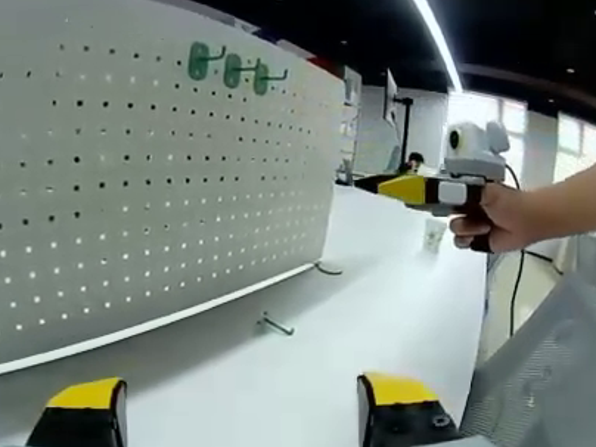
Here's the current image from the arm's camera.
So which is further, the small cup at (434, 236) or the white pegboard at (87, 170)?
the small cup
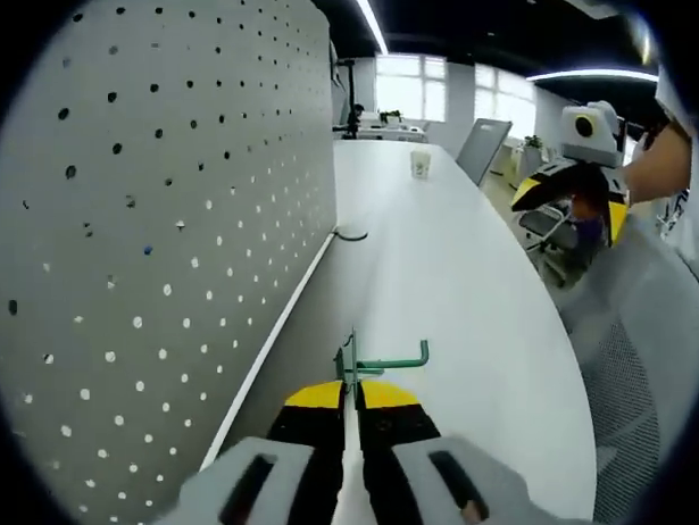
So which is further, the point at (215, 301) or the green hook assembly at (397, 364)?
the green hook assembly at (397, 364)
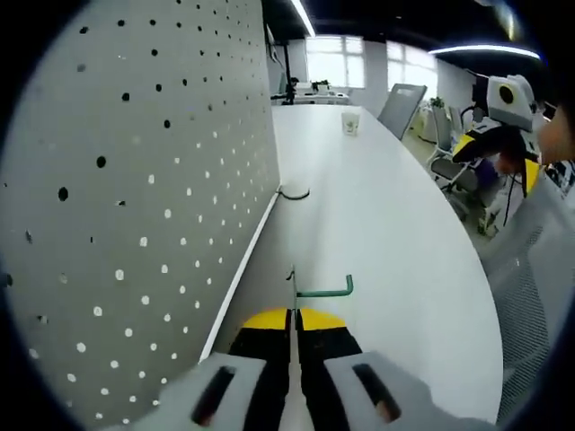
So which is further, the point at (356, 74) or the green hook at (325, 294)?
the point at (356, 74)
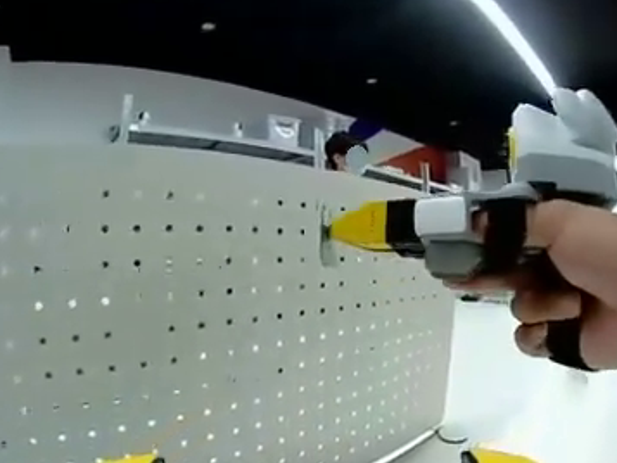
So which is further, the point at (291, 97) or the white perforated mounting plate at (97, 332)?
the point at (291, 97)
